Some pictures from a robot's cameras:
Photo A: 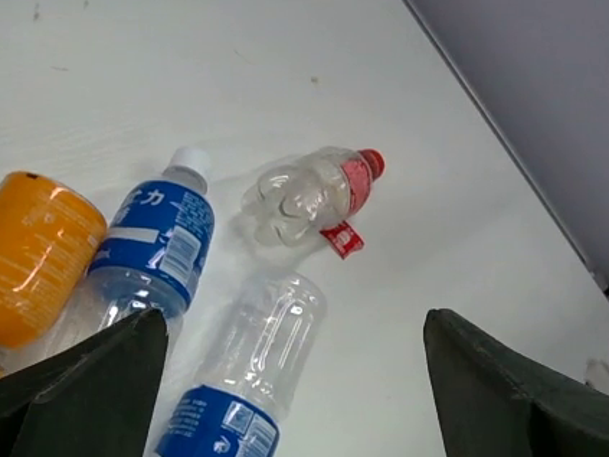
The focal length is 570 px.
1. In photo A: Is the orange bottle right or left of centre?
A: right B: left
B
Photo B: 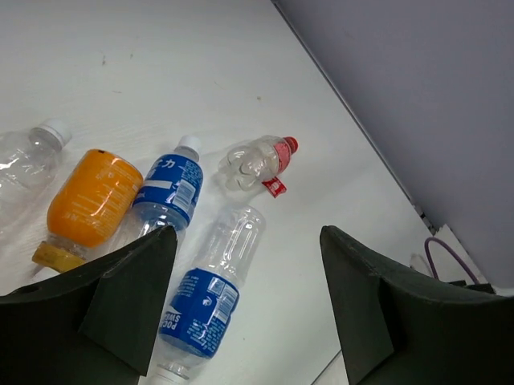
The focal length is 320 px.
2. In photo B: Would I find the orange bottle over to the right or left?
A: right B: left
B
